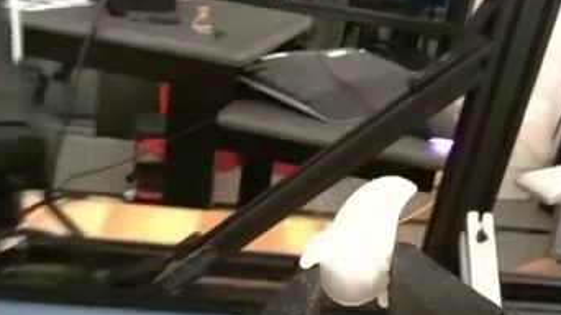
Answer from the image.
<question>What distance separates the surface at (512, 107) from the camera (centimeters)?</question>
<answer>37.0 centimetres.</answer>
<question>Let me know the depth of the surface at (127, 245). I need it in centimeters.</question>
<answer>44.7 centimetres.</answer>
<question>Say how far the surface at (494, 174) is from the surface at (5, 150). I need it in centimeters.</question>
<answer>34.0 centimetres.</answer>
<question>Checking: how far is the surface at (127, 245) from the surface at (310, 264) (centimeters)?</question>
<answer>38.0 centimetres.</answer>
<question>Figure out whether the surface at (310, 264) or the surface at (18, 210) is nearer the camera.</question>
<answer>The surface at (310, 264).</answer>
